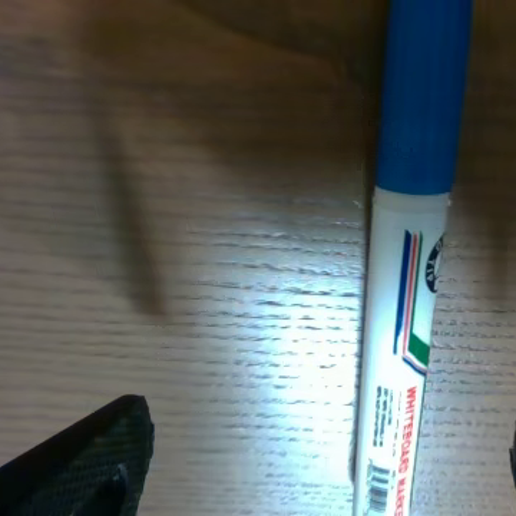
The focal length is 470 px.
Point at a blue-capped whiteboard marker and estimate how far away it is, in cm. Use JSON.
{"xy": [389, 384], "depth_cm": 9.9}
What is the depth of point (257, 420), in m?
0.121
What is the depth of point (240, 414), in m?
0.120
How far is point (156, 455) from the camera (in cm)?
12.5
